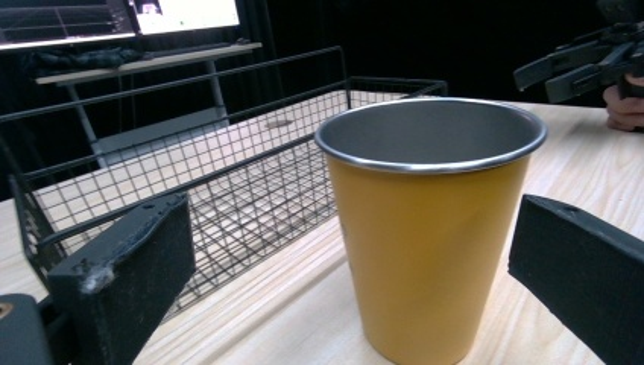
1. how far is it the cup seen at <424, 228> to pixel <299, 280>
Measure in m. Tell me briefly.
roughly 0.135 m
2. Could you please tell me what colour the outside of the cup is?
The outside of the cup is a yellow-orange colour.
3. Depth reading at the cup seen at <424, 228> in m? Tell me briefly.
0.107 m, roughly.
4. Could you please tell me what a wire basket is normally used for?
A wire basket is normally used for holding, storing or carrying items.
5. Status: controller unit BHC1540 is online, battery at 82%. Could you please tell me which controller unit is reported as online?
The controller unit reported as online is BHC1540.
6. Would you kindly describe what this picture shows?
A metal-rimmed cup stands on a light wooden surface between two dark gripper jaws, with a black wire basket beside it and another gripper-like device and bright screens in the background.
